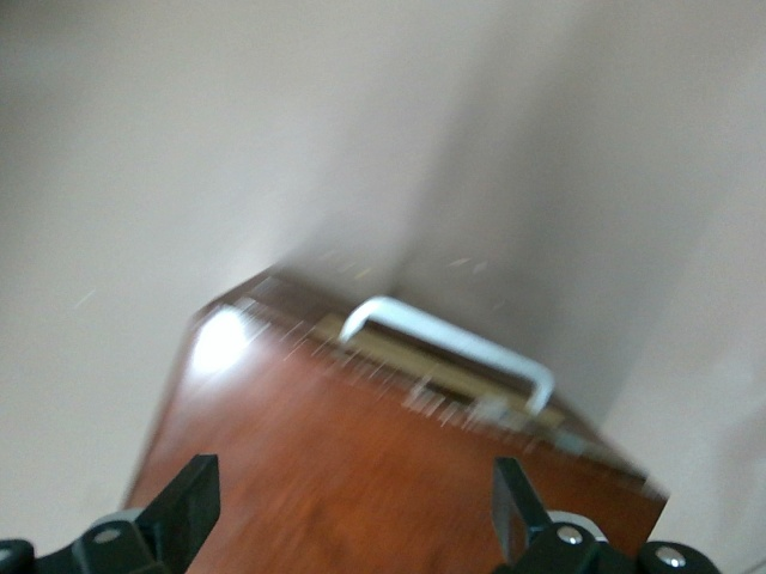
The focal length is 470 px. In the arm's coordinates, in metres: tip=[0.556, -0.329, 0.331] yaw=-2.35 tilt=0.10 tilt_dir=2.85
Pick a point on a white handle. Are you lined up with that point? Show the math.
White handle: at (387, 311)
Going straight down, the gripper lands at: (360, 334)
Offset right in the image ≈ 0.020 m
Offset up in the image ≈ 0.015 m
Image right, in the arm's axes = (cos(yaw), sin(yaw)) = (cos(-2.35), sin(-2.35)) = (-0.703, -0.711)
Image up, in the arm's axes = (-sin(yaw), cos(yaw)) = (0.711, -0.703)
Move = offset right × image right + offset up × image up = 0.020 × (-0.703, -0.711) + 0.015 × (0.711, -0.703) = (-0.003, -0.025) m
Goal = tip + move = (0.556, -0.329) + (-0.003, -0.025) = (0.553, -0.354) m
Length of the move = √((-0.003)² + (-0.025)²) = 0.025 m
Lined up (within 0.02 m)? 0.025 ≥ 0.02, so no
